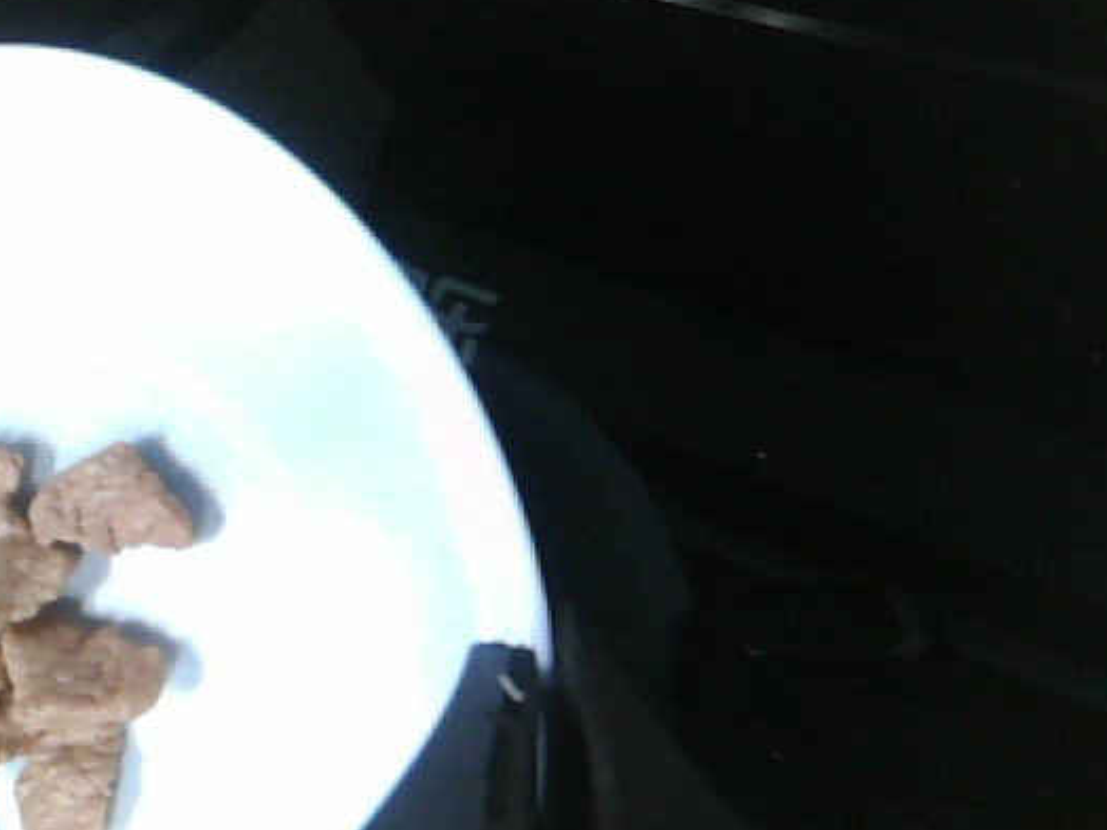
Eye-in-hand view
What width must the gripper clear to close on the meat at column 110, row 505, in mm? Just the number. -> 14
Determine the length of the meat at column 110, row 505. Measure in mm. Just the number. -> 21
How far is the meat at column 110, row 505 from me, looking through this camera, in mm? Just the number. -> 145
